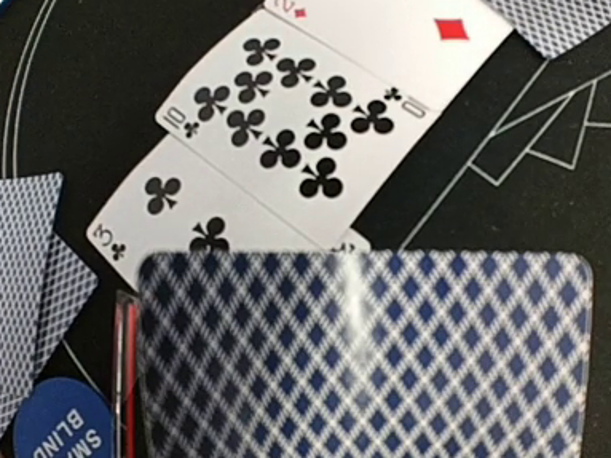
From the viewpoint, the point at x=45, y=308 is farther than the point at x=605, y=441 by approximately 0.052 m.
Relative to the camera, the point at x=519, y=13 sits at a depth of 0.173 m.
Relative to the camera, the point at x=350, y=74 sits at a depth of 0.180 m.
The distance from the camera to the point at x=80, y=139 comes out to 0.201 m.
